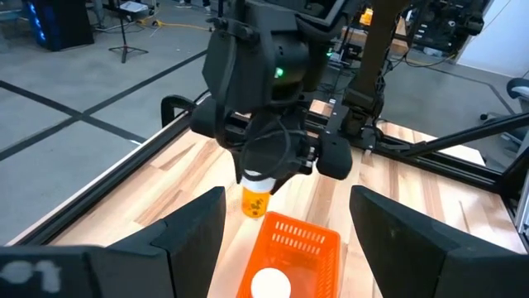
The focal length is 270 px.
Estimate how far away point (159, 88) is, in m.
2.428
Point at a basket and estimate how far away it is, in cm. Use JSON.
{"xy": [296, 248], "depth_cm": 41.5}
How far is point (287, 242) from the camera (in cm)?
41.6
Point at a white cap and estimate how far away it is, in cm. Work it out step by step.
Pixel: (270, 282)
Edge pixels: (251, 283), (289, 283)
Span in pixels = 289 - 251 = 38 px
Actual span ~ 4.4 cm
Depth = focal length * actual span / span in pixels = 270 * 4.4 / 38 = 31.3 cm
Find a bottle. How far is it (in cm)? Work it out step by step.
Pixel: (256, 189)
Edge pixels: (242, 196), (269, 198)
Span in pixels = sqrt((269 - 242)**2 + (198 - 196)**2) = 27 px
Actual span ~ 3.7 cm
Depth = focal length * actual span / span in pixels = 270 * 3.7 / 27 = 37.0 cm
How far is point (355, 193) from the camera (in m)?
0.102
